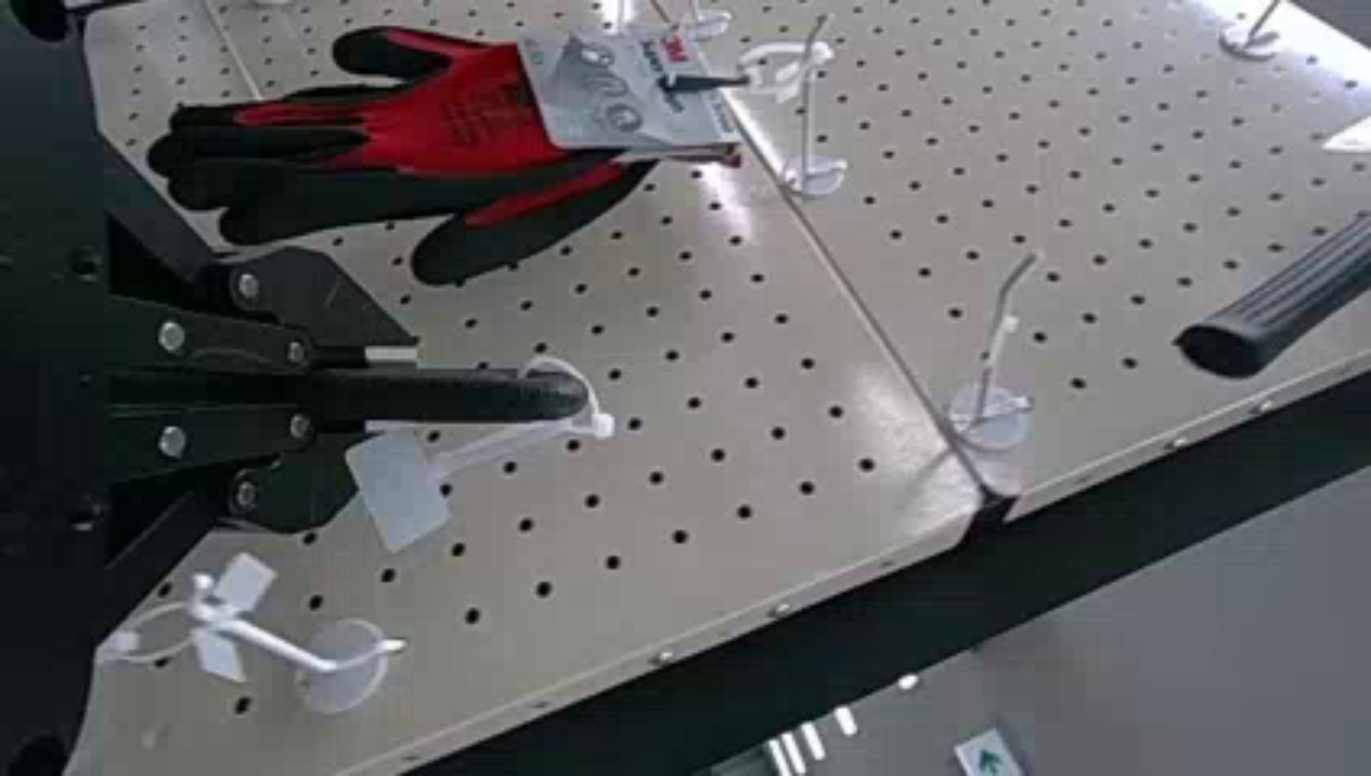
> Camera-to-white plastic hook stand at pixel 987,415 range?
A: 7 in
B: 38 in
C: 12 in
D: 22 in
C: 12 in
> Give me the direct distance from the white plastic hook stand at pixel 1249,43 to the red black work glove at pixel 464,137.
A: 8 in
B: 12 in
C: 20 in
C: 20 in
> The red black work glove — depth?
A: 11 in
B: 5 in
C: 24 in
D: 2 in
A: 11 in
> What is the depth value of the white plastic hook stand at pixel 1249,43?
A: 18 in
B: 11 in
A: 18 in
